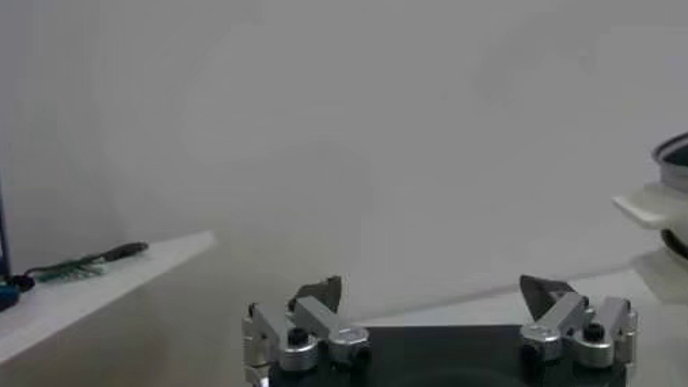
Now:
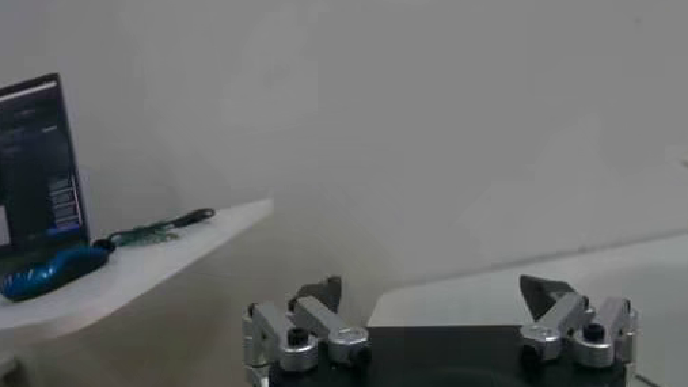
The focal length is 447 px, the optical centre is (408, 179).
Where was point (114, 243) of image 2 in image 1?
[32, 280]
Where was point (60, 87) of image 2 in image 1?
out of view
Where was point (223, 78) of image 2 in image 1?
[169, 105]
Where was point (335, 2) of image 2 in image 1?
[286, 32]
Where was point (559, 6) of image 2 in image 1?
[508, 42]
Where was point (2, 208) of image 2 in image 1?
out of view
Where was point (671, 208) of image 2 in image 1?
[620, 243]
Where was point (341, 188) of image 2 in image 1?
[289, 220]
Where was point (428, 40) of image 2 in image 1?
[378, 72]
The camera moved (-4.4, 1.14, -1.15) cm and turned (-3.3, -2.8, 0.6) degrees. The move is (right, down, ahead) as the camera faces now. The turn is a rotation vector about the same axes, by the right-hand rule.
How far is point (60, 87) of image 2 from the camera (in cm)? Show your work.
In image 1: out of view, so can't triangulate
Estimated depth ≈ 63.0 cm
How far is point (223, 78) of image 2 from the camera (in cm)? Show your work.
In image 1: (169, 105)
Lens distortion: small
With the camera's turn undone = (169, 105) rotated by (3.3, 2.8, -0.6) degrees = (193, 83)
Disparity in x = 193 − 223 = -30 px
Pixels from centre = 193 − 408 = -215 px
Depth = (focal length × move right − pixels from centre × move ahead) / disparity = (447 × (-4.4) − (-215) × (-1.15)) / (-30) = (-1966.8 − 247.25) / (-30) = -2214.05 / (-30) = 73.8 cm
